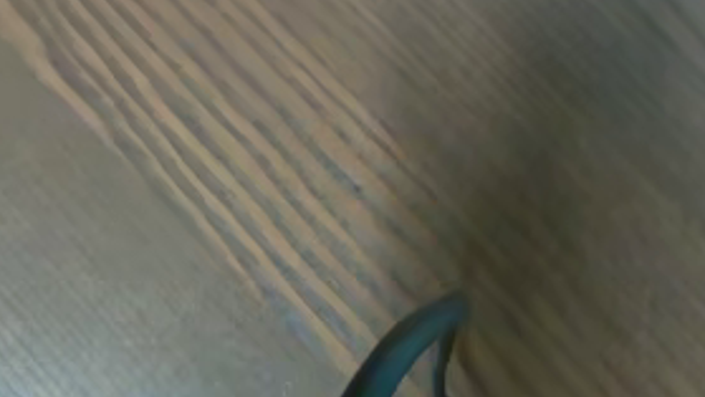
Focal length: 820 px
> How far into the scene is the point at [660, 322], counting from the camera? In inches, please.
12.6 inches
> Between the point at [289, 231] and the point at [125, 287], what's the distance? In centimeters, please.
6.3 centimeters
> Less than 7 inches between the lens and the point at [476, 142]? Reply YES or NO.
NO
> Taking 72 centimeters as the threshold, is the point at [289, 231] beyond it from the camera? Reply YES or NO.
NO
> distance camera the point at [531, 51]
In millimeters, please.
336 millimeters
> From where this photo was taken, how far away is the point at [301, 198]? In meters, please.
0.308 meters
